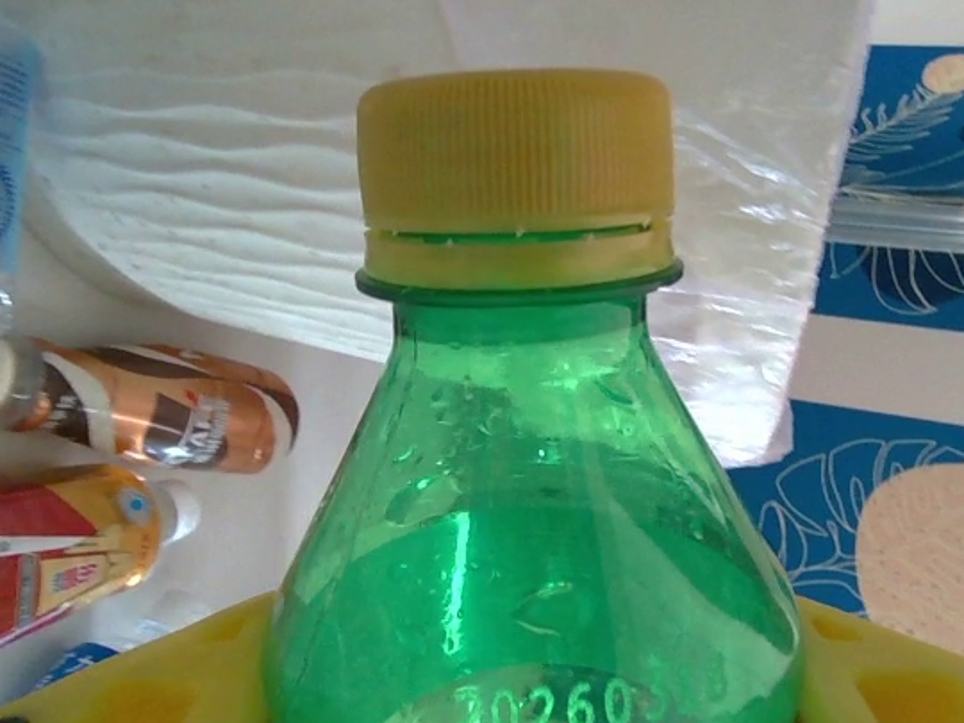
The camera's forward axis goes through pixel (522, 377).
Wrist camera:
Give the 3D coordinates of the separate green bottle relative to the camera origin, in millimetres, with the axis convention x forward, y left, z up.
(65, -1, -22)

